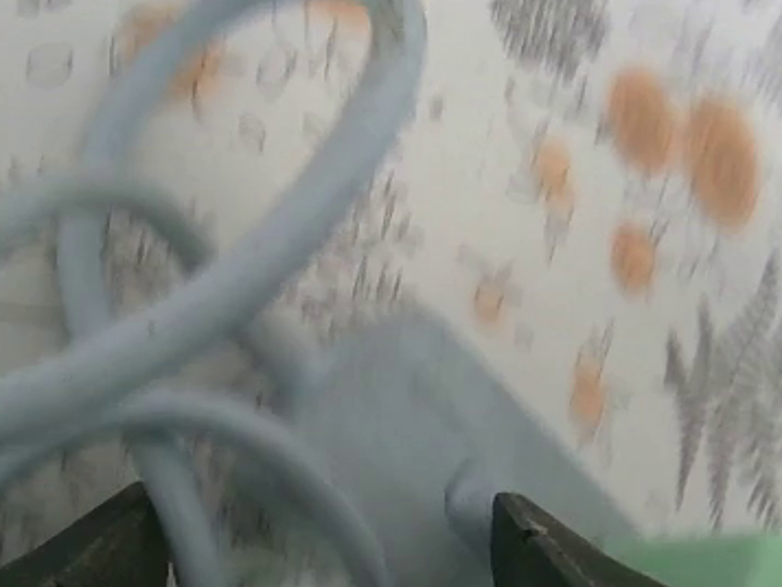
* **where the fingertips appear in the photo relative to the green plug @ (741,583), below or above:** above
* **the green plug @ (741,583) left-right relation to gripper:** right
